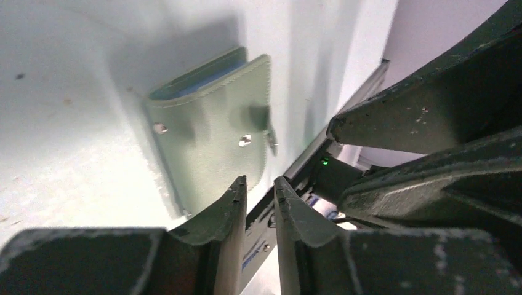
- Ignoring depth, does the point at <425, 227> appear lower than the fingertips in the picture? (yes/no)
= yes
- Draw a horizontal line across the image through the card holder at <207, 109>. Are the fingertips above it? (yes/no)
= no
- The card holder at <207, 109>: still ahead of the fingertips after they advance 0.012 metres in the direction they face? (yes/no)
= yes
